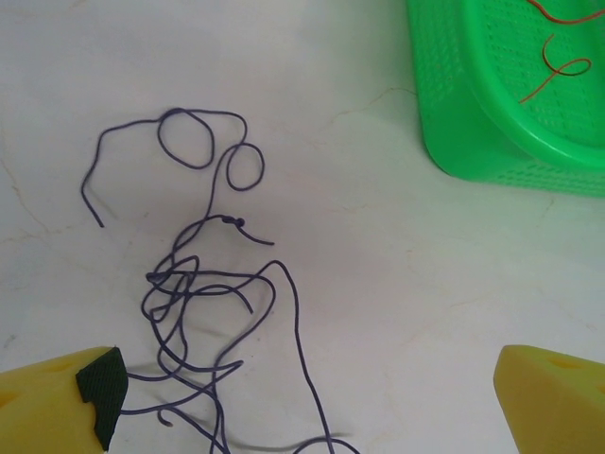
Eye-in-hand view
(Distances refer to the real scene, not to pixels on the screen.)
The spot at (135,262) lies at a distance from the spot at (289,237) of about 8.7 centimetres.
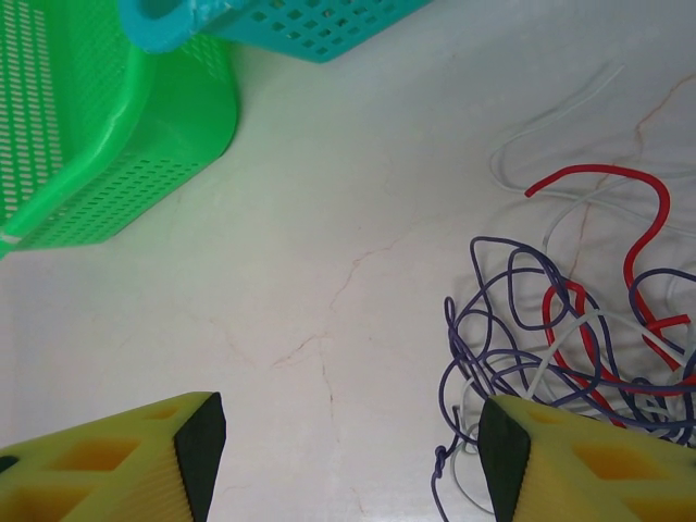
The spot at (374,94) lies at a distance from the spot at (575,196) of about 11.8 centimetres.
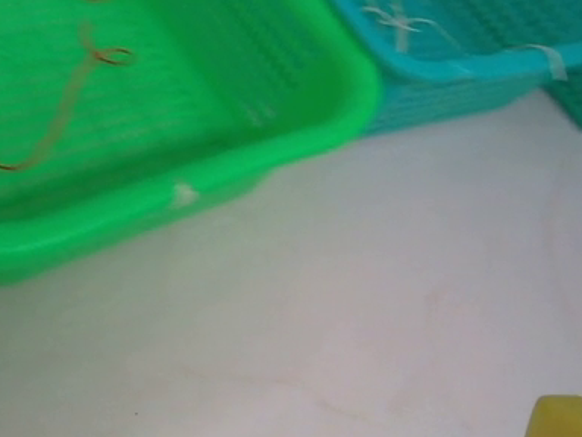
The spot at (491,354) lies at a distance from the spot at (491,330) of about 1.7 centimetres.
